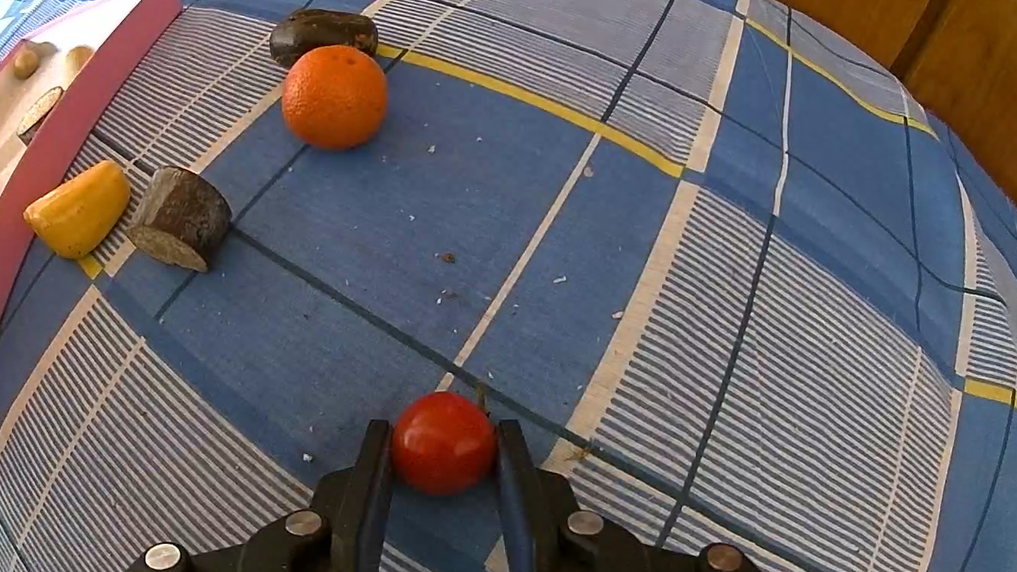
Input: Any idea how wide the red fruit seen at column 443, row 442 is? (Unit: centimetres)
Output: 2.6 centimetres
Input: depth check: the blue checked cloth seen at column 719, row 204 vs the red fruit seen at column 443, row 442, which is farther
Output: the blue checked cloth
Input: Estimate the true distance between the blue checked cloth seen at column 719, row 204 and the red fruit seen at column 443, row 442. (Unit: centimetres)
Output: 13.5 centimetres
